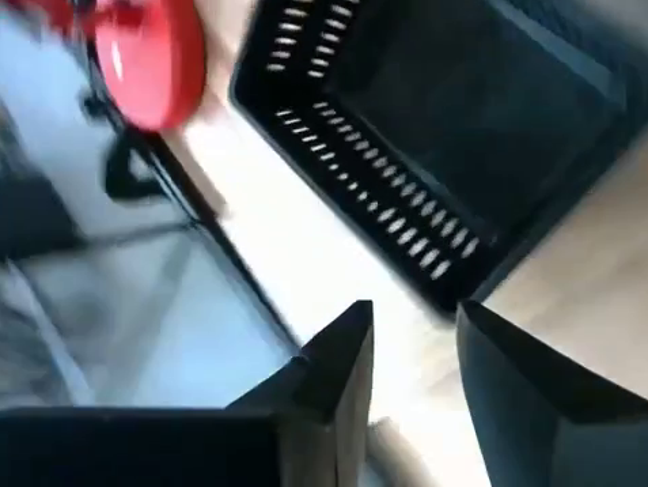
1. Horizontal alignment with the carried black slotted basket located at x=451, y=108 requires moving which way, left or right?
right
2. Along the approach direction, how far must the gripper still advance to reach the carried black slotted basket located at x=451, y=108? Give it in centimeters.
13.5
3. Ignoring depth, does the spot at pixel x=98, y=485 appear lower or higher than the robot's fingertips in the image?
lower
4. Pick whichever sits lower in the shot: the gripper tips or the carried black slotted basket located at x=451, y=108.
the gripper tips
